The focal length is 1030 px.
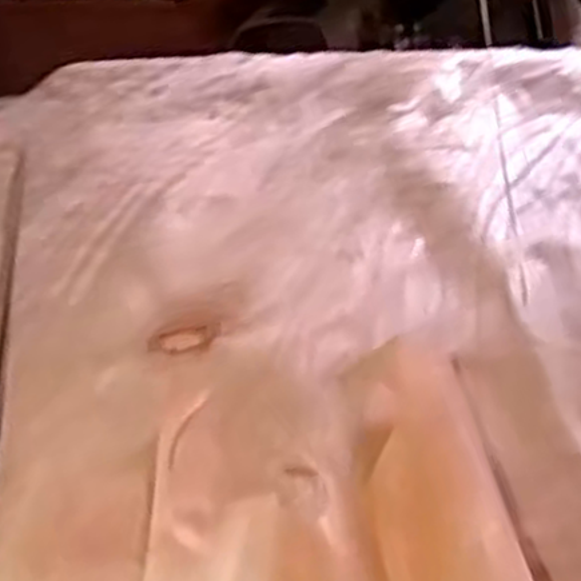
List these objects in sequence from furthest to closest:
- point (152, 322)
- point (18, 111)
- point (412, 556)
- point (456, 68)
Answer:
point (18, 111) > point (456, 68) > point (152, 322) > point (412, 556)

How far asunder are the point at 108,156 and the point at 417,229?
81.4 cm

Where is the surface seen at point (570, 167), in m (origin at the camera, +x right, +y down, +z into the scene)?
(0.476, -0.206, 1.711)

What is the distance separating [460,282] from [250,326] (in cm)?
28.6

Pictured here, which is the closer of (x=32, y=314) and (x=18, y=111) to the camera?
(x=32, y=314)

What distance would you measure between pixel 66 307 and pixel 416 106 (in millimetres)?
860

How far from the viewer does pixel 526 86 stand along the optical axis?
7.292 ft

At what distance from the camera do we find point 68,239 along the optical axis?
179.7 cm

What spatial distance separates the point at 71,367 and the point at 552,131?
990mm

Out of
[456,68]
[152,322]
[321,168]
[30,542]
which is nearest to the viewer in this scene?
[30,542]

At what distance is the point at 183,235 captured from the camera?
66.91 inches

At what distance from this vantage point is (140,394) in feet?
4.220

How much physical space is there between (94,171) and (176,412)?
915 mm

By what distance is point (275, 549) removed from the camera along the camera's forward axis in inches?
40.24

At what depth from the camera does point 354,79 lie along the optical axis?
2.303 meters

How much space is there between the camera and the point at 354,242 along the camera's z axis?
5.105ft

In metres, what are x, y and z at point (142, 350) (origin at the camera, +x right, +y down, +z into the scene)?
(-0.189, 0.075, 1.387)

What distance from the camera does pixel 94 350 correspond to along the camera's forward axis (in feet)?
4.642

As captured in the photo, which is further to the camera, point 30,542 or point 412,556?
point 30,542

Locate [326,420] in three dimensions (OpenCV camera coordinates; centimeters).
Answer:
(4.2, 14.4, 119.0)

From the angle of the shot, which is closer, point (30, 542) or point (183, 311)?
point (30, 542)

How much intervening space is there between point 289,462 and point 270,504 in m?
0.064

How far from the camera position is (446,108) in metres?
2.013
